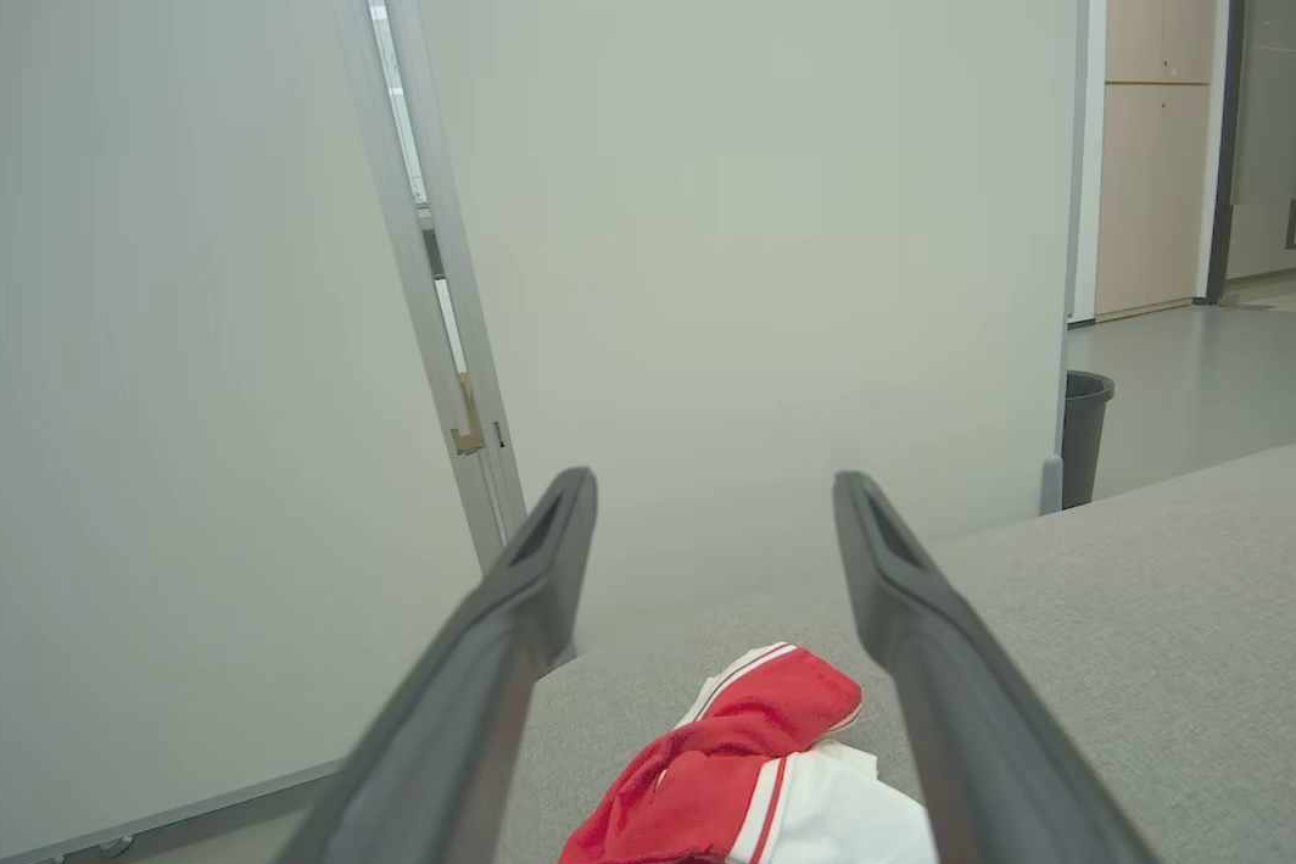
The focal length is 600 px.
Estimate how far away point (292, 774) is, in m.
0.822
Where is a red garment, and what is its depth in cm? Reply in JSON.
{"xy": [691, 796], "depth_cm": 28.8}
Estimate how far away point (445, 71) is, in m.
0.664
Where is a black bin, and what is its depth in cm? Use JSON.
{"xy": [1091, 388], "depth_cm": 124.5}
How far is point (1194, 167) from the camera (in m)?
3.012
